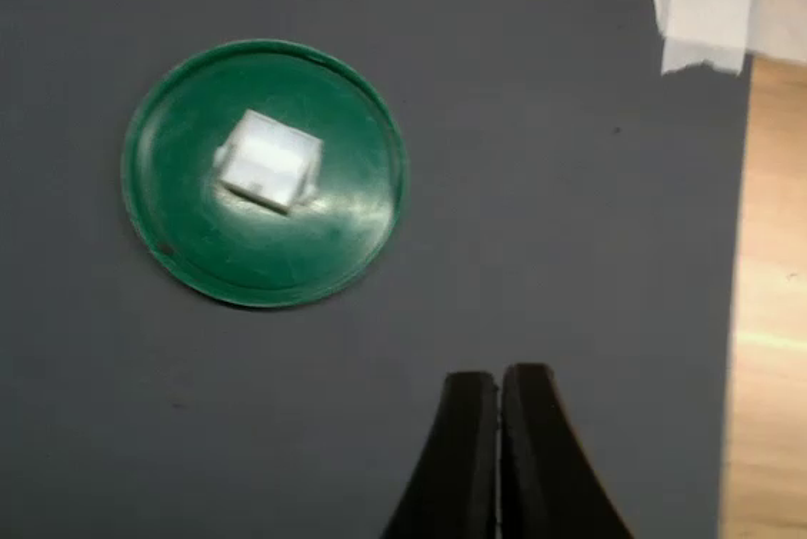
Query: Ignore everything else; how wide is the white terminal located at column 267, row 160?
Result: Approximately 3.2 cm.
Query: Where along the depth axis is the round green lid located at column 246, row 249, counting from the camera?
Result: Approximately 27.7 cm.
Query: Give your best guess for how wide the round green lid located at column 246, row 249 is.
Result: Approximately 8.8 cm.
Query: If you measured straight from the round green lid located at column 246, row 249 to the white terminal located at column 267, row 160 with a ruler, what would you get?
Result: Approximately 2.9 cm.
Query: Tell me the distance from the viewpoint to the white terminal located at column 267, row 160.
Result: Approximately 28.2 cm.
